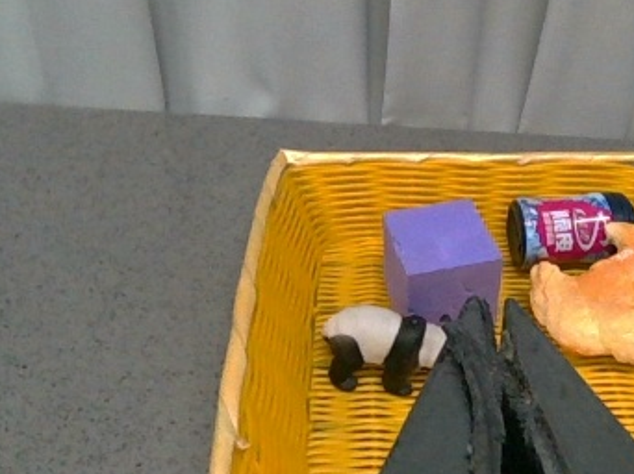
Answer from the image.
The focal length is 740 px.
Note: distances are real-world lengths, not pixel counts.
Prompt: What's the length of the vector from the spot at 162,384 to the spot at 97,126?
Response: ~310 millimetres

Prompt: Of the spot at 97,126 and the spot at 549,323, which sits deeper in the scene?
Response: The spot at 97,126

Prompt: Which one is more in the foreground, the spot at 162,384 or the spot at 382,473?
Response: The spot at 382,473

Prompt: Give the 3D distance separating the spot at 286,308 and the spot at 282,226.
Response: ~63 millimetres

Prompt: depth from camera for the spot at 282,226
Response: ~481 millimetres

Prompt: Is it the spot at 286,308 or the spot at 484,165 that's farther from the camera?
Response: The spot at 484,165

